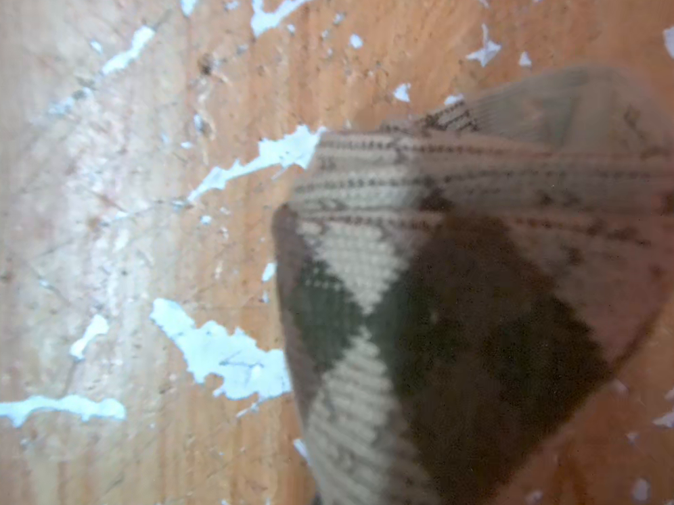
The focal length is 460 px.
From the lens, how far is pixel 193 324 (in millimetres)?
111

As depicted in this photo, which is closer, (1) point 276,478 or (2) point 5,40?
(2) point 5,40

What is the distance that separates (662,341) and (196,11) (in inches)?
5.62

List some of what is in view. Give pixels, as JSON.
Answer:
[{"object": "argyle sock", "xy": [465, 298]}]

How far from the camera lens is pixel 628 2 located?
9.9 cm

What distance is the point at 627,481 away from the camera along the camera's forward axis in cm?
12.8

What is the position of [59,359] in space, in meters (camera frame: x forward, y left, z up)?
(0.111, 0.059, -0.021)

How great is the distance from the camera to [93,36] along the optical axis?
0.097 metres

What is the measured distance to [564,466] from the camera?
0.412 ft

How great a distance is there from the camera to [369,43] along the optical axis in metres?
0.099

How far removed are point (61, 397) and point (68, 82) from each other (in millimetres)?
64

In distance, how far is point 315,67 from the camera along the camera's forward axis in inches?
3.95

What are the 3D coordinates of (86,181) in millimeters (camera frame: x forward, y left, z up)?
(104, 52, 15)

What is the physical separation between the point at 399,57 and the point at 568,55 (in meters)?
0.043

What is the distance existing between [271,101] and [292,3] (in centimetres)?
2.1

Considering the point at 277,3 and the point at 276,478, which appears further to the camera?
the point at 276,478

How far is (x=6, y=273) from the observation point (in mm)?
107
